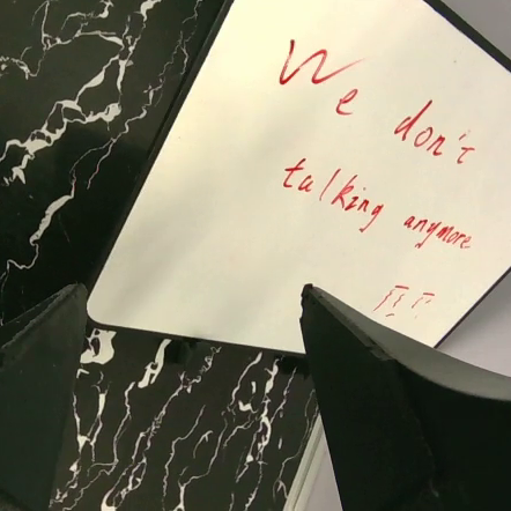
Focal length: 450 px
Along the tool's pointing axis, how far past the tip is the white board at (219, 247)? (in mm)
Around 129 millimeters to go.
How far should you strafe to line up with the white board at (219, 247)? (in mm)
My estimate is 19 millimeters to the right.
